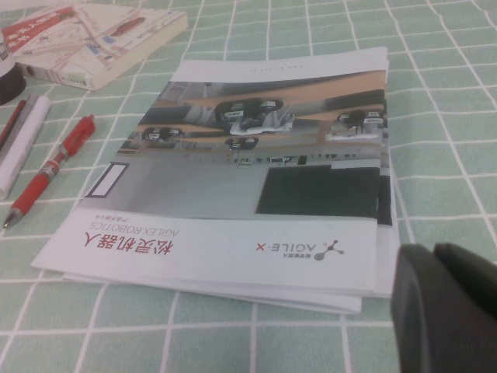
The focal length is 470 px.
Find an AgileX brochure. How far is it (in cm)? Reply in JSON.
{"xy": [264, 179], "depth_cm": 33.7}
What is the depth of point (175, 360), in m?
0.25
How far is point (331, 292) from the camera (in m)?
0.26
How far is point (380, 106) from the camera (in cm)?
37.7
